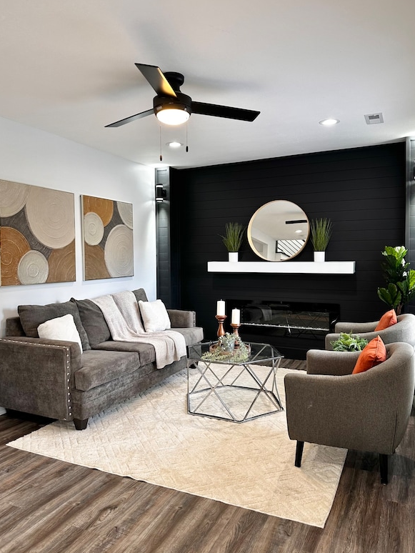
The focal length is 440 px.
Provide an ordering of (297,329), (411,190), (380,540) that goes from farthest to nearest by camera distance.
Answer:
(297,329), (411,190), (380,540)

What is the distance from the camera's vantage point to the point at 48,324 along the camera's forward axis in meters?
3.82

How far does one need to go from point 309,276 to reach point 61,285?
3.04 meters

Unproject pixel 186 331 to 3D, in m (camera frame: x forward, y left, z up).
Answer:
(5.11, 0.24, -0.64)

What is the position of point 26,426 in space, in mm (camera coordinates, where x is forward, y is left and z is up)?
(3598, 1493, -1237)

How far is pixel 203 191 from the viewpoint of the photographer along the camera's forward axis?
6.33 m

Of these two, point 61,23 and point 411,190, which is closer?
point 61,23

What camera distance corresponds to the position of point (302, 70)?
302cm

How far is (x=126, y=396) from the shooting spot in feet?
12.7

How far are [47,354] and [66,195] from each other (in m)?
1.88

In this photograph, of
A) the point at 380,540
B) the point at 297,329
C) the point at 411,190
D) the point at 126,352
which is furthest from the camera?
the point at 297,329

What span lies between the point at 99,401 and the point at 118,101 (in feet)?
8.01

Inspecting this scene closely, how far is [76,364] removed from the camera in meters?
3.43

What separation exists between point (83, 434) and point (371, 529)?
2131 millimetres

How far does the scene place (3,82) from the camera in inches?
123

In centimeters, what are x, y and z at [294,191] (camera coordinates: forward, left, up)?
(573, -114, 111)

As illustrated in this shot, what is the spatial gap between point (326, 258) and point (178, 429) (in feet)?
10.1

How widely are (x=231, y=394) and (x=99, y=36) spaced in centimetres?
320

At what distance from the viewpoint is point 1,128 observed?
390 cm

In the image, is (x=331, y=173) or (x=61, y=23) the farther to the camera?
(x=331, y=173)

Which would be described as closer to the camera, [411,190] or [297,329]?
[411,190]

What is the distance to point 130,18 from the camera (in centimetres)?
234

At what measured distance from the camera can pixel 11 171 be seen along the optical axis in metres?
3.99
